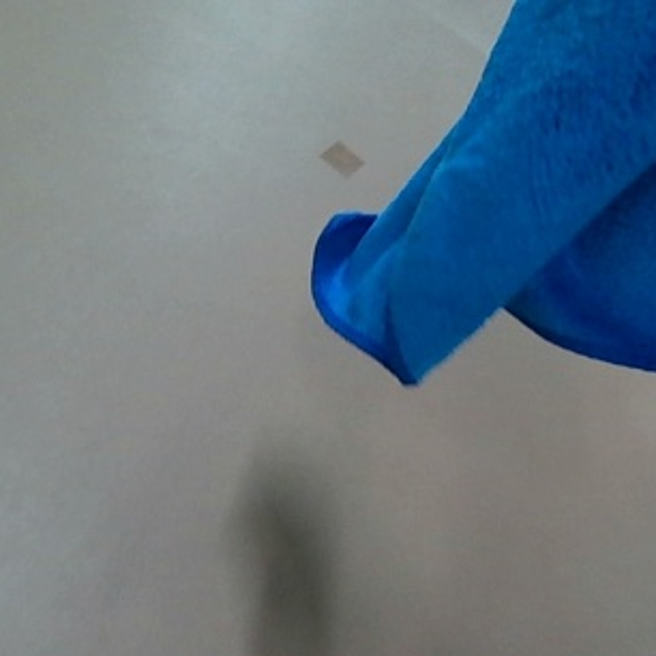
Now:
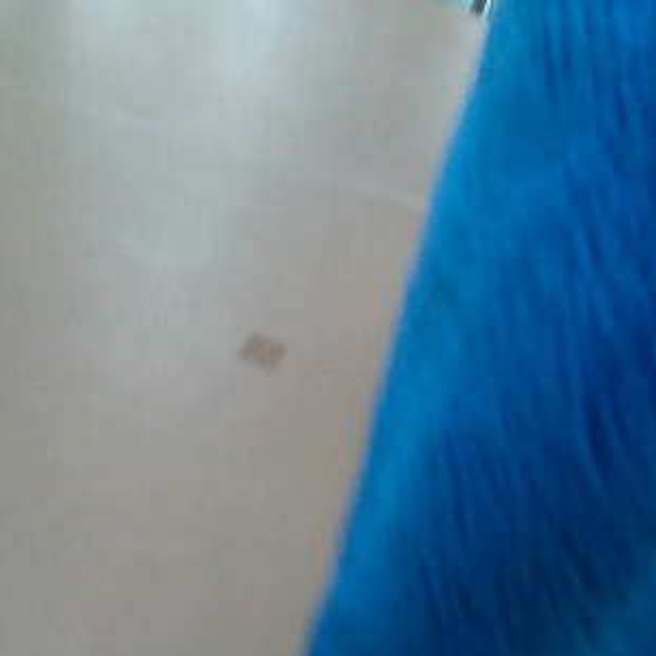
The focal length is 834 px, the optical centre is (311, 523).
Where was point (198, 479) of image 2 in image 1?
[265, 251]
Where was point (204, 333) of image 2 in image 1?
[292, 126]
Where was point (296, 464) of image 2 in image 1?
hidden
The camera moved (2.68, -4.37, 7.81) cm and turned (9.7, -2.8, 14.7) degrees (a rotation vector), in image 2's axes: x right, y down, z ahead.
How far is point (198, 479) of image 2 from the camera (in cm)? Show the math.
Same point in image 1: (265, 251)
Lens distortion: small
With the camera's turn undone = (265, 251) rotated by (-9.7, 2.8, -14.7) degrees = (259, 414)
Shift in y = 414 - 479 = -65 px
Pixels from centre = 414 - 523 = -109 px
Depth = (focal length * move down - pixels from centre * move ahead) / shift = (834 * (-4.37) - (-109) * 7.81) / (-65) = (-3644.58 - (-851.29)) / (-65) = -2793.29 / (-65) = 43.0 cm
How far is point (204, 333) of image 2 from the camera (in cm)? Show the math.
Same point in image 1: (292, 126)
Lens distortion: small
With the camera's turn undone = (292, 126) rotated by (-9.7, 2.8, -14.7) degrees = (256, 298)
Shift in x = 256 - 204 = 52 px
Pixels from centre = 256 - 311 = -55 px
Depth = (focal length * move right - pixels from centre * move ahead) / shift = (834 * 2.68 - (-55) * 7.81) / 52 = (2235.12 - (-429.55)) / 52 = 2664.67 / 52 = 51.2 cm
